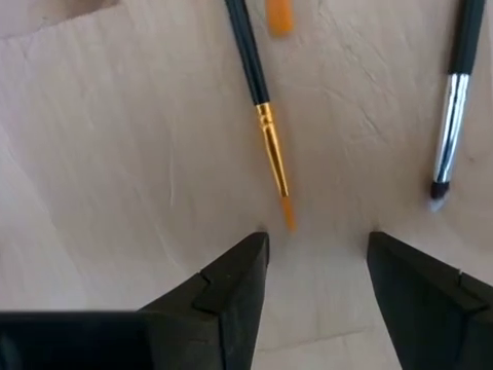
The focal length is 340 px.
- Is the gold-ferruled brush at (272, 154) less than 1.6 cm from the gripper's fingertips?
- no
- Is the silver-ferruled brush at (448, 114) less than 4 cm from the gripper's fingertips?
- no
